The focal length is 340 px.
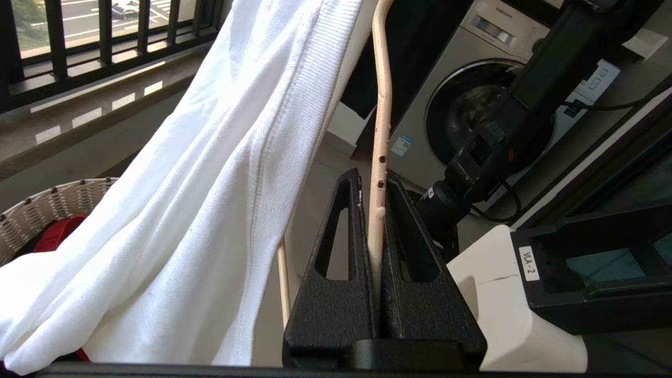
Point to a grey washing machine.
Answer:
(473, 99)

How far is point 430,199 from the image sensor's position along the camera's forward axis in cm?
67.3
